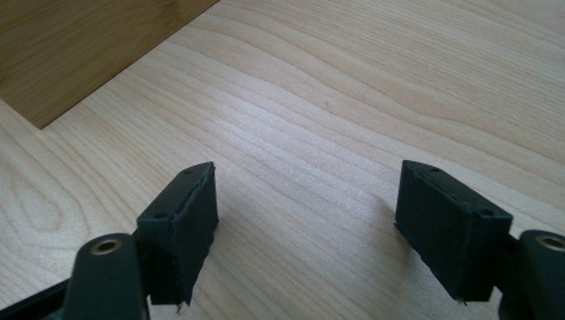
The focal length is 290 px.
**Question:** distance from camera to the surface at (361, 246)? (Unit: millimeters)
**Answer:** 100 mm.

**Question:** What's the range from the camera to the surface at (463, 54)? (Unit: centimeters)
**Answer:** 15.0 cm.

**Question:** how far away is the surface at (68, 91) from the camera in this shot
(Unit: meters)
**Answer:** 0.127 m.

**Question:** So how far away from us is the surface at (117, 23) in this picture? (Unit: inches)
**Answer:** 5.1 in.

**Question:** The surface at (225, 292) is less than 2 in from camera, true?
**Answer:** Nope.

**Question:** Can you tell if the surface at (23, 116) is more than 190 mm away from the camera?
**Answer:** Nope.

